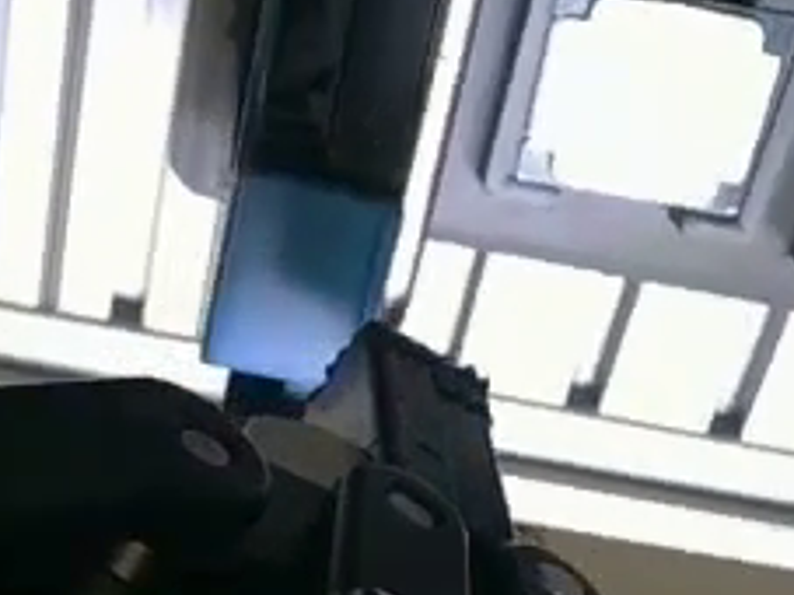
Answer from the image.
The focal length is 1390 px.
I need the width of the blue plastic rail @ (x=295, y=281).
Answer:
0.8 inches
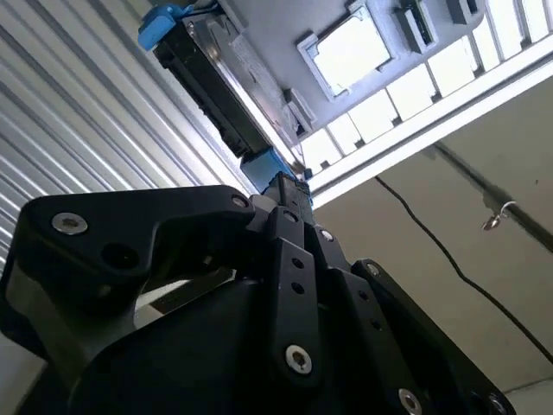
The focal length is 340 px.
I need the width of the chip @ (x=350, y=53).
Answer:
2.1 inches
